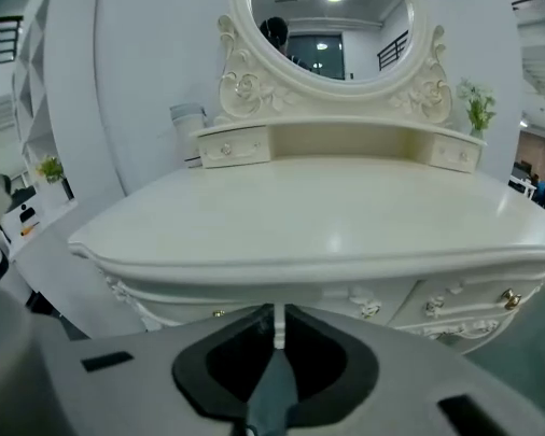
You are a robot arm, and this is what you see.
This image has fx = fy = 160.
[request] What's the distance to point (185, 329) from the camera position? Roughly is fine.
[reply] 68 mm
[request] farther from camera: point (273, 180) than point (374, 282)? Return a boolean.
[reply] true
[request] Point (428, 254) and point (198, 234): which one is nearer to the camera?
[reply] point (428, 254)
[request] Work out how far point (381, 214) is from the camera's viewpoint. Roughly is fine.
[reply] 131 mm
[request] How far apart, point to point, are point (381, 214) and point (185, 329)? Roughly is fine.
[reply] 170 mm
